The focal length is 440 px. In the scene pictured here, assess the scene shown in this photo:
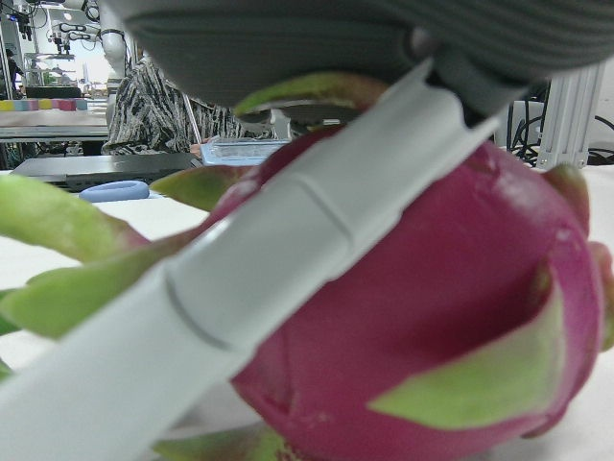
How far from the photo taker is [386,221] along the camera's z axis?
2.76 inches

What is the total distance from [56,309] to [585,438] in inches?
6.62

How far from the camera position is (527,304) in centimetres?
8.8

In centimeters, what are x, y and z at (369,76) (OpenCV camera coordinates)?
(1.2, -2.9, 8.4)

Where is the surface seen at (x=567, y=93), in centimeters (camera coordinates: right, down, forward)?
(34.3, -17.9, 58.7)

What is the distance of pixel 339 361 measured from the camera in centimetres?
8.7

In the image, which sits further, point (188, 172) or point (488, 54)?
point (188, 172)

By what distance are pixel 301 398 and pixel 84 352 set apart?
42 mm

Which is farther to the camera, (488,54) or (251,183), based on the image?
(251,183)

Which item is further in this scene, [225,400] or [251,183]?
[225,400]

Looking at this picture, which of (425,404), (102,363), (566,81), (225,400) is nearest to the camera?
(102,363)

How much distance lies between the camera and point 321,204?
0.07 m

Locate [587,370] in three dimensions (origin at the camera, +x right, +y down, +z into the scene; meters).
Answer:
(0.062, 0.031, 0.098)

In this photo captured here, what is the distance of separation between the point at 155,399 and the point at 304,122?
67mm

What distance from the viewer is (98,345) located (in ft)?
0.20

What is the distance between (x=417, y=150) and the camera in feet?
0.23

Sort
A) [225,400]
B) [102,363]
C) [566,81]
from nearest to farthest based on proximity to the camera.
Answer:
[102,363], [225,400], [566,81]

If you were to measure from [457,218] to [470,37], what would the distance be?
3.4cm

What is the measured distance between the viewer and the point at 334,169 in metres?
0.07

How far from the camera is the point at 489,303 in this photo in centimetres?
8.7

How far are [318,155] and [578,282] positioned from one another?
0.196ft

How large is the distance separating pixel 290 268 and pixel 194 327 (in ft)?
0.05

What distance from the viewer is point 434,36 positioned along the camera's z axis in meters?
0.07
